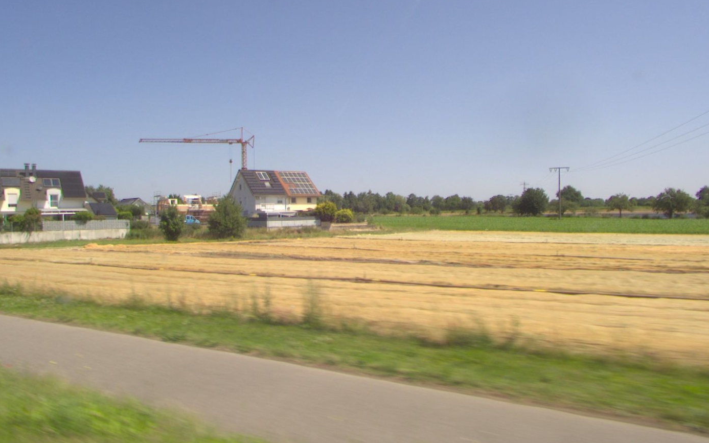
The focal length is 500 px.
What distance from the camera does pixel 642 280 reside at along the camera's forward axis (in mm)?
19587

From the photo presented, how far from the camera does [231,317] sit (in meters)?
9.48

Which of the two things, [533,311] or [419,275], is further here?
[419,275]

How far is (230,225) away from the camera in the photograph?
239ft

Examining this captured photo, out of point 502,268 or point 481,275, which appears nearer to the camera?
point 481,275

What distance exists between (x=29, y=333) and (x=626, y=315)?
12452 millimetres

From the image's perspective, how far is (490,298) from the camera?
46.8ft

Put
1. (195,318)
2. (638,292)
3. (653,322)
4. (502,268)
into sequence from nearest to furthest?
(195,318), (653,322), (638,292), (502,268)

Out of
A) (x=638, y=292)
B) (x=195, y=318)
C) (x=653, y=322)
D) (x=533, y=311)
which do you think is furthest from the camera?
(x=638, y=292)

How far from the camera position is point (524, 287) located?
17.6m

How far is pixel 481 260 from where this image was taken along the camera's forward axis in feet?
100

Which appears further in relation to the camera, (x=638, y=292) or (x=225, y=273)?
(x=225, y=273)

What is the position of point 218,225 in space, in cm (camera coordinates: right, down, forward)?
(-2066, 63, 7428)

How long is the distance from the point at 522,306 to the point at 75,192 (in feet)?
259

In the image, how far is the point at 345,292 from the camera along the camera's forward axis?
15660 millimetres

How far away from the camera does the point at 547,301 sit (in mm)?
14463

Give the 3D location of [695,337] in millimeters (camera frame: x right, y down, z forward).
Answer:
(5658, 1872, 8796)

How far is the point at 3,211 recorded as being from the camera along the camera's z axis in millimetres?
69592

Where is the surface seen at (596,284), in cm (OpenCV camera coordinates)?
(845, 215, 1828)

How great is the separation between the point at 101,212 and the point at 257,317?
244 feet

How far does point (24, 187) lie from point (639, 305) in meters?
82.1

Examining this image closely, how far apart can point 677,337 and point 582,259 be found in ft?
76.7

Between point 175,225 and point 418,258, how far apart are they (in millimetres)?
43501
